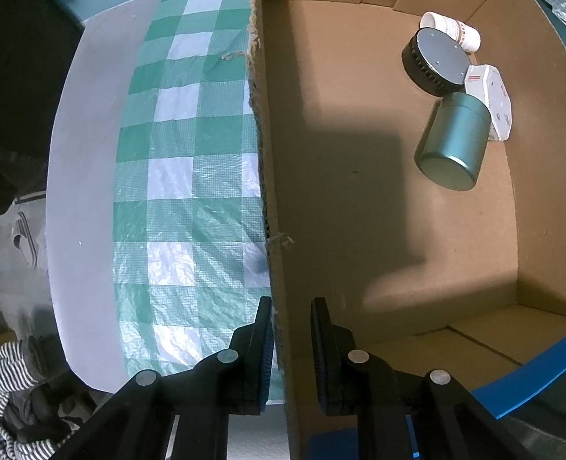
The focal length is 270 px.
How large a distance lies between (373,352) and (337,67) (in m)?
0.21

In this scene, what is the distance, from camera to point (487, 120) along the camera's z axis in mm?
138

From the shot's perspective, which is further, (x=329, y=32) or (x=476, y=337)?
(x=329, y=32)

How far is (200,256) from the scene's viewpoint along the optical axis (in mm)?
173

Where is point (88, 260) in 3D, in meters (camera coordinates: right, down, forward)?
(-0.153, 0.023, 0.171)

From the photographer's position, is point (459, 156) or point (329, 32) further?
point (329, 32)

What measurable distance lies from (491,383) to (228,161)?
20.8 centimetres

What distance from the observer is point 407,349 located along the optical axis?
15.5cm

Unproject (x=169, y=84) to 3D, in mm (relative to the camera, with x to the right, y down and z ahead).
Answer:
(-90, -114, 176)

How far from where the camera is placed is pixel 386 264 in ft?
0.57

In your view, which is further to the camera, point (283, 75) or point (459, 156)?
point (283, 75)

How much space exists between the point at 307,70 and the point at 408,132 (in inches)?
3.52

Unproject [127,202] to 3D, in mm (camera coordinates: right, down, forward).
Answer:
(-113, -21, 173)

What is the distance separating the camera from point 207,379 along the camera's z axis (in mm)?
66

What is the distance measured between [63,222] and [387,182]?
25.9 centimetres

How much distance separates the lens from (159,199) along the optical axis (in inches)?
6.83

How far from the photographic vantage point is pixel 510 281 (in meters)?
0.18

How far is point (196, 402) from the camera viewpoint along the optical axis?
56 millimetres

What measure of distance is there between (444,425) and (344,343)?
46mm

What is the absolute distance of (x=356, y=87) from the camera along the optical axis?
178 millimetres

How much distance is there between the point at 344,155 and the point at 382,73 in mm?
83
